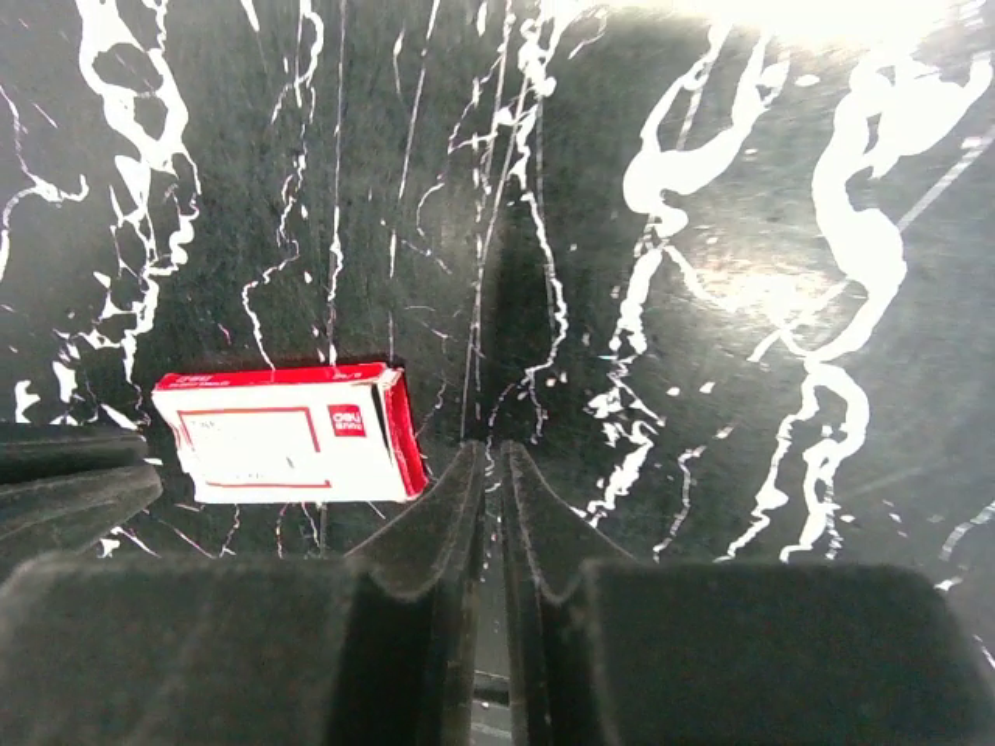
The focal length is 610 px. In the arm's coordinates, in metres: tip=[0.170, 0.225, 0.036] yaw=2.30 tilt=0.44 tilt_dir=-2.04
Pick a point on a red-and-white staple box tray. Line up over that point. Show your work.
Red-and-white staple box tray: pixel (302, 434)
Where the gripper would land: (506, 415)
Gap right in the image ≈ -0.055 m
Gap up in the image ≈ -0.005 m
Image right, in the arm's axes = (cos(yaw), sin(yaw)) = (cos(2.30), sin(2.30)) = (-0.666, 0.746)
Image up, in the arm's axes = (-sin(yaw), cos(yaw)) = (-0.746, -0.666)
Move = gap right · image right + gap up · image up = -0.055 · (-0.666, 0.746) + (-0.005) · (-0.746, -0.666) = (0.040, -0.038) m
Goal = tip + move = (0.170, 0.225) + (0.040, -0.038) = (0.210, 0.187) m
Distance to move = √(0.040² + (-0.038)²) = 0.055 m
Lined up to begin with (within 0.02 m)? 0.055 ≥ 0.02, so no
